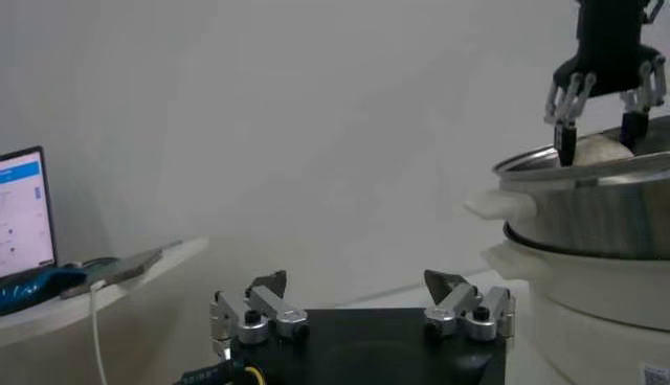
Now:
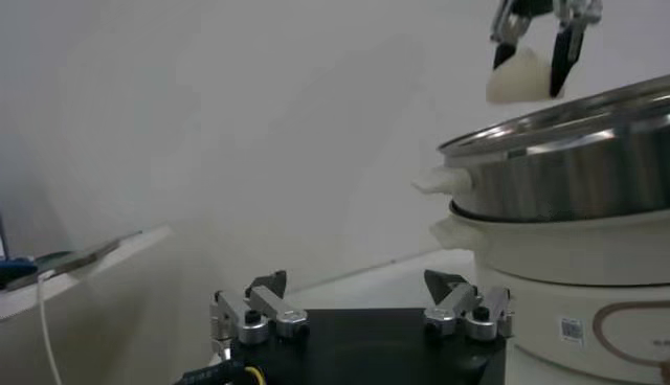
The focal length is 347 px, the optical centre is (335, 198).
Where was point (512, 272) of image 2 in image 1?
[579, 308]
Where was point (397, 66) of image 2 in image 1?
[441, 83]
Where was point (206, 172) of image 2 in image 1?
[245, 184]
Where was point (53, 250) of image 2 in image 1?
[99, 255]
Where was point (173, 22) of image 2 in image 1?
[220, 39]
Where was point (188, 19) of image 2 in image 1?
[235, 35]
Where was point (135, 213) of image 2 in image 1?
[175, 223]
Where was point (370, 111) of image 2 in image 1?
[411, 128]
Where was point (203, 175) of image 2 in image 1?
[242, 187]
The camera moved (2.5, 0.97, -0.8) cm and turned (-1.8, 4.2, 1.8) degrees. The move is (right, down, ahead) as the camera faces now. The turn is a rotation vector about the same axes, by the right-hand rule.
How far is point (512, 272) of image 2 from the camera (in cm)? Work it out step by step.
In image 1: (579, 308)
Lens distortion: small
Without the rotation = (579, 308) rotated by (1.8, -4.2, -1.8) degrees = (544, 284)
Shift in x = 544 - 512 = 32 px
Pixels from centre = 544 - 335 = 209 px
Depth = (focal length * move right - pixels from centre * move ahead) / shift = (347 * 2.5 - 209 * (-0.8)) / 32 = (867.5 - (-167.2)) / 32 = 1034.7 / 32 = 32.3 cm
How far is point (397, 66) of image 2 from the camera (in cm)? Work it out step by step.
In image 1: (441, 83)
Lens distortion: small
Without the rotation = (441, 83) rotated by (1.8, -4.2, -1.8) degrees = (411, 70)
Shift in x = 411 - 397 = 14 px
Pixels from centre = 411 - 335 = 76 px
Depth = (focal length * move right - pixels from centre * move ahead) / shift = (347 * 2.5 - 76 * (-0.8)) / 14 = (867.5 - (-60.8)) / 14 = 928.3 / 14 = 66.3 cm
